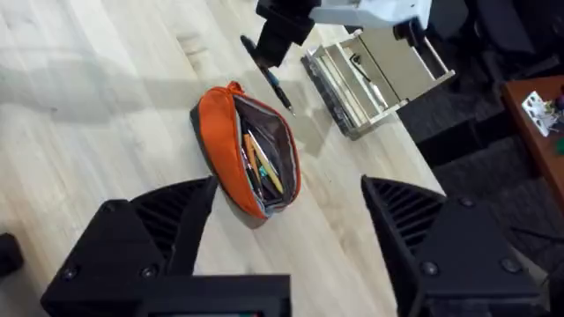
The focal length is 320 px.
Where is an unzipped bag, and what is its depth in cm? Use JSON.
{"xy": [248, 162], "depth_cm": 52.1}
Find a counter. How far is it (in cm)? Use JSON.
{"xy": [79, 114], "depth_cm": 47.3}
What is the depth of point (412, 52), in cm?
61.2
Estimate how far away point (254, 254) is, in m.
0.512
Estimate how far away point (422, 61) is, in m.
0.607
